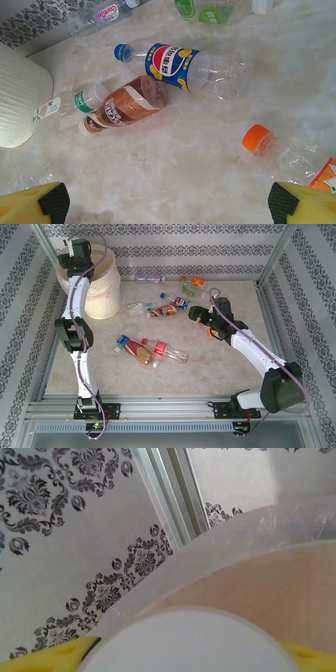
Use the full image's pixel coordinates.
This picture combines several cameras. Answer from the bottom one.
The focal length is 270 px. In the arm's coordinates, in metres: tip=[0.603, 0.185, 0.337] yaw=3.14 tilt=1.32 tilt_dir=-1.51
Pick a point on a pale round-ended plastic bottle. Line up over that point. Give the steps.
Pale round-ended plastic bottle: pixel (188, 655)
Spot straight below the gripper: (186, 652)
Gap right in the image ≈ 0.007 m
Gap up in the image ≈ -0.015 m
Image right, in the arm's axes = (cos(yaw), sin(yaw)) = (cos(3.14), sin(3.14)) = (-1.000, 0.002)
Image up, in the arm's axes = (-sin(yaw), cos(yaw)) = (-0.002, -1.000)
Move = gap right × image right + gap up × image up = 0.007 × (-1.000, 0.002) + (-0.015) × (-0.002, -1.000) = (-0.007, 0.015) m
Goal = tip + move = (0.603, 0.185) + (-0.007, 0.015) = (0.596, 0.200) m
Distance to move = √((-0.007)² + 0.015²) = 0.017 m
Lined up already (within 0.02 m)? 0.017 < 0.02, so yes
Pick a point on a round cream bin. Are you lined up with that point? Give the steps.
Round cream bin: pixel (300, 585)
Spot straight below the gripper: (186, 652)
Gap right in the image ≈ 0.054 m
Gap up in the image ≈ 0.053 m
Image right, in the arm's axes = (cos(yaw), sin(yaw)) = (cos(3.14), sin(3.14)) = (-1.000, 0.002)
Image up, in the arm's axes = (-sin(yaw), cos(yaw)) = (-0.002, -1.000)
Move = gap right × image right + gap up × image up = 0.054 × (-1.000, 0.002) + 0.053 × (-0.002, -1.000) = (-0.054, -0.053) m
Goal = tip + move = (0.603, 0.185) + (-0.054, -0.053) = (0.549, 0.132) m
Distance to move = √((-0.054)² + (-0.053)²) = 0.076 m
Lined up (within 0.02 m)? 0.076 ≥ 0.02, so no
